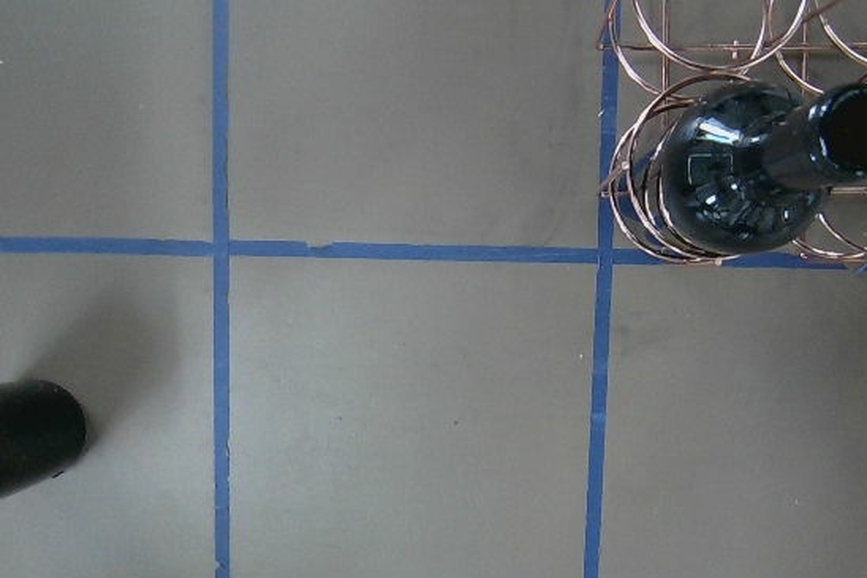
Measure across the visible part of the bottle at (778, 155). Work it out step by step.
Actual span ~ 6.2 cm
Edges: (723, 89), (820, 205)
Span in pixels = sqrt((820 - 723)**2 + (205 - 89)**2) = 151 px
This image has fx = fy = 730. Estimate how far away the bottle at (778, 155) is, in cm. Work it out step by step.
Distance = focal length * actual span / span in pixels = 730 * 6.2 / 151 = 30.0 cm
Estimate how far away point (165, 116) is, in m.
0.457
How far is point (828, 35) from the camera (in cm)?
44.9
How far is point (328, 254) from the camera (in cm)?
46.5
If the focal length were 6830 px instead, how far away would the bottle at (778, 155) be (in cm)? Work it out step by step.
Distance = focal length * actual span / span in pixels = 6830 * 6.2 / 151 = 280.4 cm
